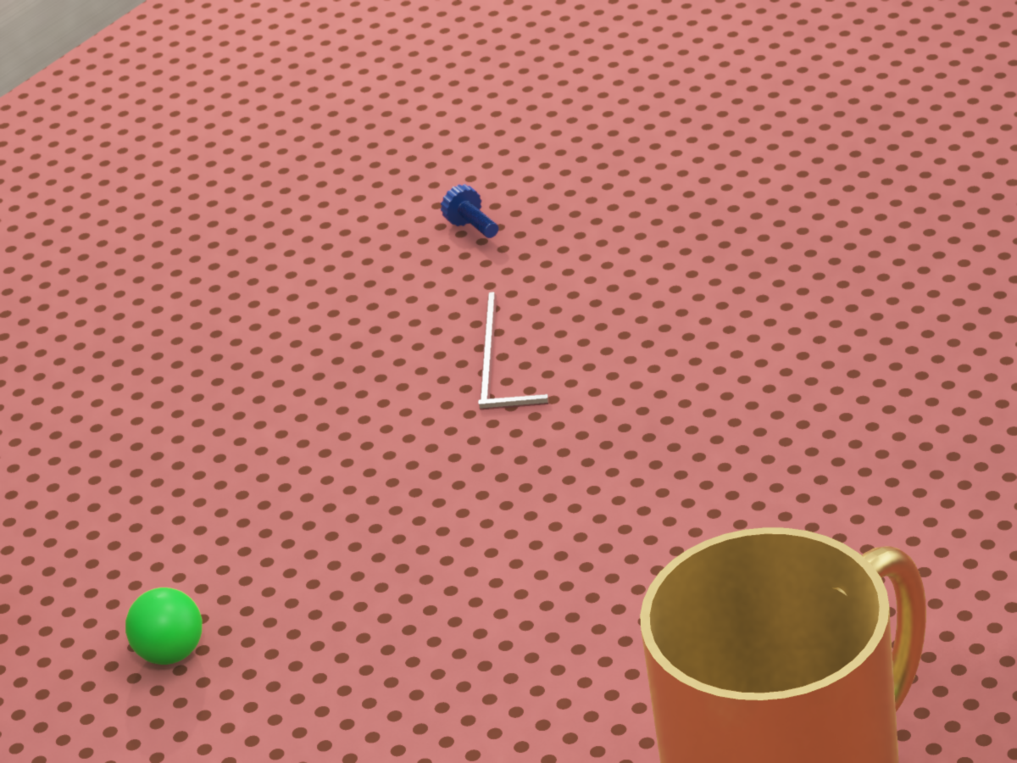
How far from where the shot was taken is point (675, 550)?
1.010 meters

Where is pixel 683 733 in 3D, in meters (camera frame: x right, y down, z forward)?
(0.055, 0.111, 0.811)

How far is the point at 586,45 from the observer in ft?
4.330

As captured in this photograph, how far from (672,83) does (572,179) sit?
0.091 m

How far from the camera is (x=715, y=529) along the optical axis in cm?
101.6

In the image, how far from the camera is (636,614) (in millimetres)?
984

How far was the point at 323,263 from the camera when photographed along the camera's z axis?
1198 mm

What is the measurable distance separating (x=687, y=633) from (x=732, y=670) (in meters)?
0.031

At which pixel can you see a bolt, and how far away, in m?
[467, 210], 1.193 m

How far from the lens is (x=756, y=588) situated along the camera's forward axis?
0.857m

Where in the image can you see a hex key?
(487, 369)

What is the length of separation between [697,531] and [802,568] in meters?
0.171

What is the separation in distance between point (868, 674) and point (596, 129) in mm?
512

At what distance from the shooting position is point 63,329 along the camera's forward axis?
1.185 metres

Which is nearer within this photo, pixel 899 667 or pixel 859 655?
pixel 859 655

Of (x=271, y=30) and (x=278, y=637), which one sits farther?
(x=271, y=30)

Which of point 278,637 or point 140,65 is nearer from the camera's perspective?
point 278,637

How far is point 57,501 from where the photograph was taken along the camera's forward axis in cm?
108.7

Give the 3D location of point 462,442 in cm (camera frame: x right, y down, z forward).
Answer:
(-1.9, 2.6, 108.0)
